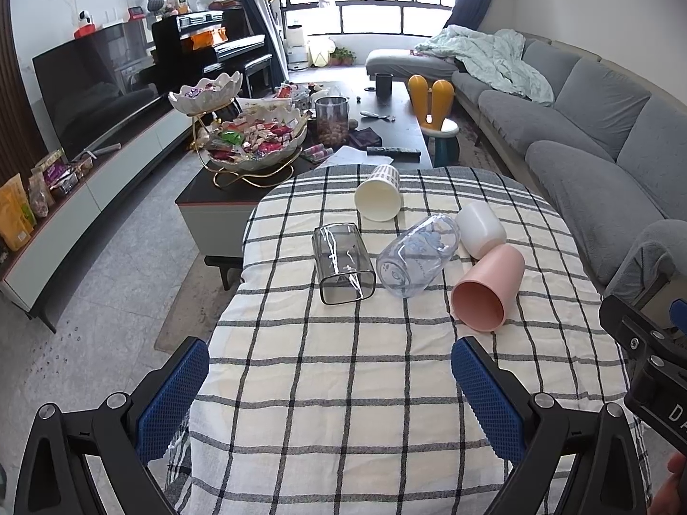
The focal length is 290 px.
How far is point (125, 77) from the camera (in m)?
1.460
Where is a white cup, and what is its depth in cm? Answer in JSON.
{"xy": [376, 197], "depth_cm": 43.8}
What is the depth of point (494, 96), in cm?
128.3
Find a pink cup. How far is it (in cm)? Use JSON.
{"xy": [475, 305], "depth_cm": 32.5}
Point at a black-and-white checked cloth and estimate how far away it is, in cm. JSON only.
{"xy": [334, 430], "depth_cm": 25.4}
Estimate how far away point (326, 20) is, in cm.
347.7
